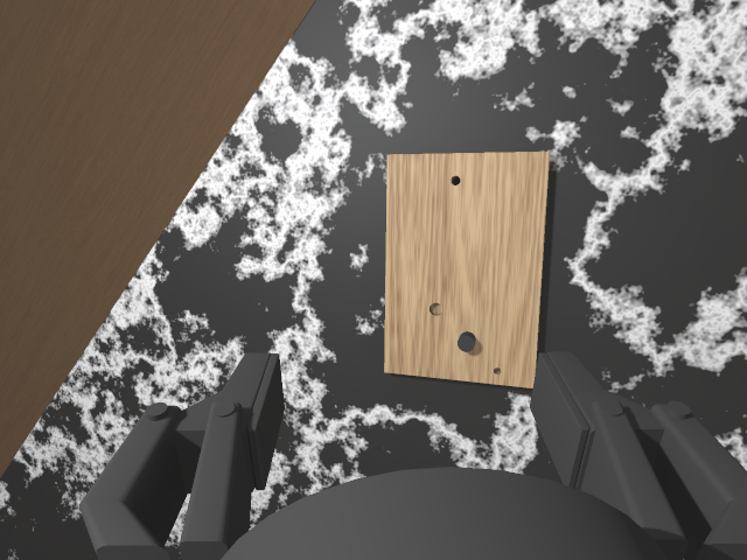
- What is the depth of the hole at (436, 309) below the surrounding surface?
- 0.8 cm.
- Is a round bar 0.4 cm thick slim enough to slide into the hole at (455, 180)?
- Yep.
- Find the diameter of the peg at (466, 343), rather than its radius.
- 1.5 cm.
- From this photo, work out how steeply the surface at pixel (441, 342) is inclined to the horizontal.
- 0°.
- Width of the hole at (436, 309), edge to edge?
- 1.2 cm.
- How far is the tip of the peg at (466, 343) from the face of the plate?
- 1.3 cm.
